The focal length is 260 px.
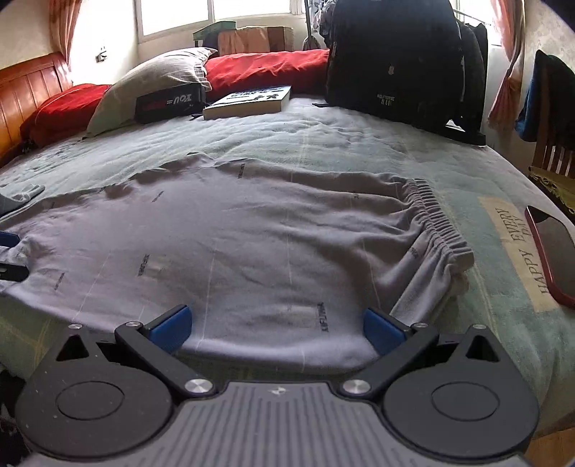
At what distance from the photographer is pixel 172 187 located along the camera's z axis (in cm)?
25.1

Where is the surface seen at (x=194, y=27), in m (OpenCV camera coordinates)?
(-0.789, -2.076, 1.797)

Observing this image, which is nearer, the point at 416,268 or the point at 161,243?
the point at 416,268

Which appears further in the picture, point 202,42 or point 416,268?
point 202,42

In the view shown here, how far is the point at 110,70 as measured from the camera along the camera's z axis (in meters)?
1.628

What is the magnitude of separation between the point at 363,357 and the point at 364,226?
0.100 metres

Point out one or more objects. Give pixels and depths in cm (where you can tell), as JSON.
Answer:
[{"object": "black pouch", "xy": [169, 104], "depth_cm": 60.9}, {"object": "wooden chair", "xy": [553, 151]}, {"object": "red blanket", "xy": [270, 68], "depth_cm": 72.7}, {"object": "red-cased phone", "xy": [553, 252]}, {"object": "pillow", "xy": [158, 83], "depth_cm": 62.4}, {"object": "book", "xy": [247, 102], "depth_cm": 53.3}]

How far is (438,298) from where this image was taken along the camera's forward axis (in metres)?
0.128

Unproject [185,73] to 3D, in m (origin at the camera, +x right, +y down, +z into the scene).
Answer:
(-0.278, -0.517, 0.644)

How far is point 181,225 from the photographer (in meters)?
0.204

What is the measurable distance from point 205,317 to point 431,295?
129 mm

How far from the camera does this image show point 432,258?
15.0cm

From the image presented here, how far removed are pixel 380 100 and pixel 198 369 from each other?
0.609 meters

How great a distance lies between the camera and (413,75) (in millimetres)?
438

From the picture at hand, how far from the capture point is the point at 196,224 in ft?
0.666

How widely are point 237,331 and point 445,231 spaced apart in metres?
0.152

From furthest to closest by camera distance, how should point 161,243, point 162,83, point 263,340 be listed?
point 162,83 → point 161,243 → point 263,340

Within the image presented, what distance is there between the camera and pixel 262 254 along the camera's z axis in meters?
0.178
